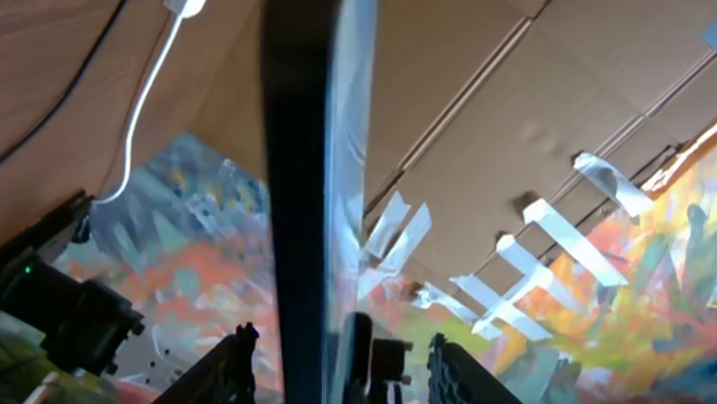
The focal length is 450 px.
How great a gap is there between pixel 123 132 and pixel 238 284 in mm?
683

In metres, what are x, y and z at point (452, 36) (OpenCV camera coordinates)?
(0.178, -0.314, 0.855)

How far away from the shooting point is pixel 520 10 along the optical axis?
32.48 inches

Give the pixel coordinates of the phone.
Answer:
(321, 199)

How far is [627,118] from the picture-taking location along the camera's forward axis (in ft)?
2.971

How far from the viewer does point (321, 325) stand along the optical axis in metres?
0.077

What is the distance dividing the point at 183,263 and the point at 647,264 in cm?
115.6

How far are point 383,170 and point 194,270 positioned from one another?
1.937 feet

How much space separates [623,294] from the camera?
111.6cm

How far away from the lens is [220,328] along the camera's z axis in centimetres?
129.3

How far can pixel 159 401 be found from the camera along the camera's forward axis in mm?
66

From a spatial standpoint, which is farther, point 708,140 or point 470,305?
point 470,305

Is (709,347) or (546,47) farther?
(709,347)

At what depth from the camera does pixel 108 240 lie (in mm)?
1158

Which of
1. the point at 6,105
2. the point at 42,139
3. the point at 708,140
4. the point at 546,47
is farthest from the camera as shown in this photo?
the point at 708,140

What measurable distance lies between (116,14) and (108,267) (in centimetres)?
98.5

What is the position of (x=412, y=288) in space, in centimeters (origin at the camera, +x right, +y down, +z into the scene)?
(13.8, 22.2, 116.0)

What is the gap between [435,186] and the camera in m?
1.012
